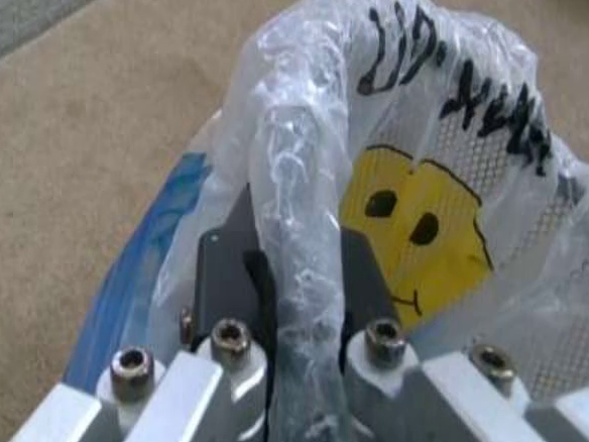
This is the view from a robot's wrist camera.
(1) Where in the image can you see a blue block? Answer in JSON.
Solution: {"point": null}
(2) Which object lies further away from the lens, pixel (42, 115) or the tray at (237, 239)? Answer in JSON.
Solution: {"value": null}
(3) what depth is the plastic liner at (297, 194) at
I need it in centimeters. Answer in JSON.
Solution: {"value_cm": 10.7}
